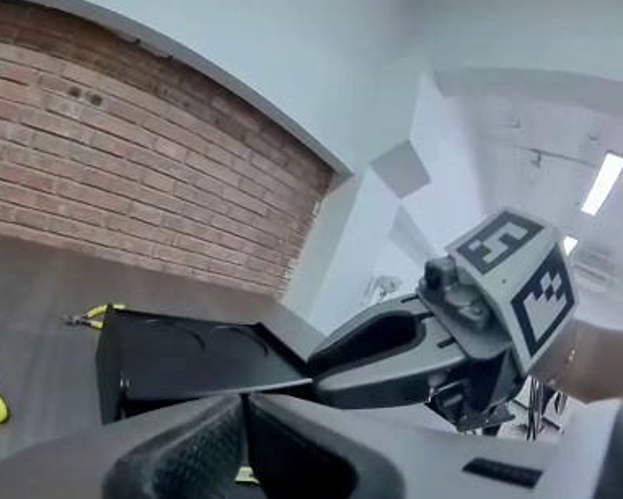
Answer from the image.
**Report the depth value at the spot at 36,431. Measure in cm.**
That's 8.4 centimeters.

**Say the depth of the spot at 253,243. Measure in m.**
Its depth is about 1.042 meters.

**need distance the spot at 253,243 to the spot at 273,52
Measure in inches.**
My estimate is 29.1 inches.

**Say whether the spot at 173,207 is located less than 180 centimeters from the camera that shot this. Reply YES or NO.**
YES

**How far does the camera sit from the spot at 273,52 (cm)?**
It's 75.3 centimeters away.

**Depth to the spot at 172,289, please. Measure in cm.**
That's 55.2 centimeters.

